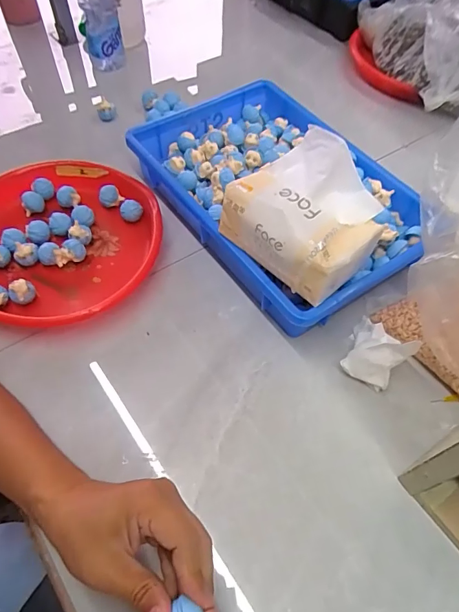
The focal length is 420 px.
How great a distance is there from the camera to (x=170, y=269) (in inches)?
20.55

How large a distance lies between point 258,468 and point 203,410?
0.260ft

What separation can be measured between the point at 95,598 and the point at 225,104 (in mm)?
612

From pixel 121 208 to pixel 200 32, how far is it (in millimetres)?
672

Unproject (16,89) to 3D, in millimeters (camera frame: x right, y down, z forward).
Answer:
(-340, -339, 705)

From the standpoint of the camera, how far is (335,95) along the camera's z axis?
29.72 inches

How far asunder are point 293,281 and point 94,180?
32.8 cm

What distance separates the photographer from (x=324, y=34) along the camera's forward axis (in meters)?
0.83

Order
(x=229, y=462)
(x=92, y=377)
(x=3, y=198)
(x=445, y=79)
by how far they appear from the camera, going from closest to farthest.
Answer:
(x=229, y=462) → (x=92, y=377) → (x=3, y=198) → (x=445, y=79)

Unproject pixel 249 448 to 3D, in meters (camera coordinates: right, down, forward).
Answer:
(0.019, 0.142, 0.399)

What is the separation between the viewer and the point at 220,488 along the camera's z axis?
14.78 inches

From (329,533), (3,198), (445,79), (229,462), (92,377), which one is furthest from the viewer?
(445,79)

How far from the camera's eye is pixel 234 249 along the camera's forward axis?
0.47 metres

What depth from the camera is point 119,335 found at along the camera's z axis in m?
0.47

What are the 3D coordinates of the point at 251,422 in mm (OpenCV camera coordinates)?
(22, 121, 415)

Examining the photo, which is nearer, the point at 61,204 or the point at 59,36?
the point at 61,204

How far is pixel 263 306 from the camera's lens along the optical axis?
0.48 meters

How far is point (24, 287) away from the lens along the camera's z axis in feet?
1.52

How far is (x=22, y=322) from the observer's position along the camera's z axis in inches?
17.24

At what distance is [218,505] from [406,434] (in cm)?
24.9

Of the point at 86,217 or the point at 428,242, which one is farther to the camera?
the point at 86,217

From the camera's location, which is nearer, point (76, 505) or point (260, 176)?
point (76, 505)

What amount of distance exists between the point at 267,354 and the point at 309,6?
28.62 inches
